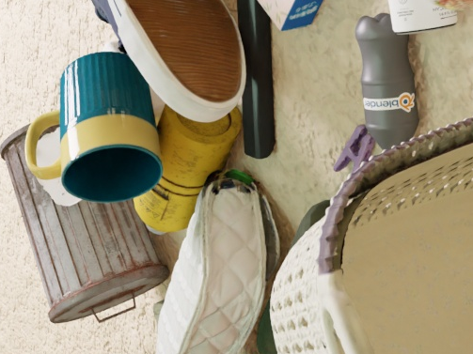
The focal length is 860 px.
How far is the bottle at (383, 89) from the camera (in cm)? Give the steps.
Endpoints: (380, 13), (394, 145)
Actual size ≈ 9.0 cm
Size in the image = √((394 − 380)² + (145 − 13)²) = 133 px
Distance = focal length × actual size / size in the image = 860 × 9.0 / 133 = 58.2 cm
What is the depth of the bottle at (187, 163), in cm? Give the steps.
Endpoints: (237, 107), (152, 232)
Actual size ≈ 14.0 cm
Size in the image = √((237 − 152)² + (232 − 107)²) = 151 px
Distance = focal length × actual size / size in the image = 860 × 14.0 / 151 = 79.7 cm
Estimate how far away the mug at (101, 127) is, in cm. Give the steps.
Endpoints: (93, 53), (94, 202)
Actual size ≈ 12.8 cm
Size in the image = √((94 − 93)² + (202 − 53)²) = 149 px
Distance = focal length × actual size / size in the image = 860 × 12.8 / 149 = 73.9 cm
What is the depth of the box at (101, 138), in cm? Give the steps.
Endpoints: (99, 51), (99, 203)
Actual size ≈ 15.2 cm
Size in the image = 203 − 51 = 152 px
Distance = focal length × actual size / size in the image = 860 × 15.2 / 152 = 86.0 cm
